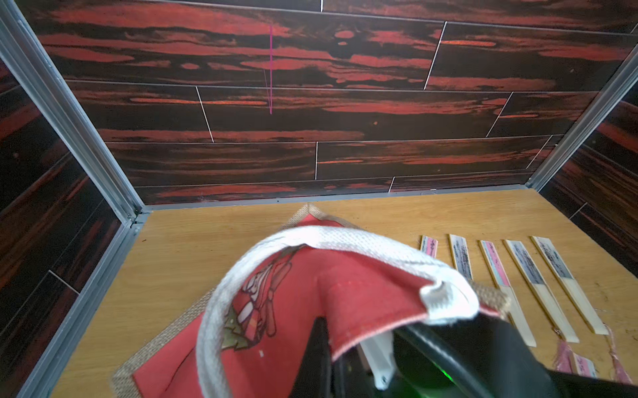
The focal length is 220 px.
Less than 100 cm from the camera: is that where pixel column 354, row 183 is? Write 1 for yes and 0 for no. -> 1
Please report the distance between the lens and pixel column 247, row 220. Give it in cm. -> Around 53.0 cm.
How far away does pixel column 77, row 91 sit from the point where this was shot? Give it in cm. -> Around 38.4 cm.
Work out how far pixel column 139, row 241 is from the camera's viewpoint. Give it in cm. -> Around 47.6 cm.
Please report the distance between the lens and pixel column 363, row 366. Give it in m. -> Around 0.066 m.
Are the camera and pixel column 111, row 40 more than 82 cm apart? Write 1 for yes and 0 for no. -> 0
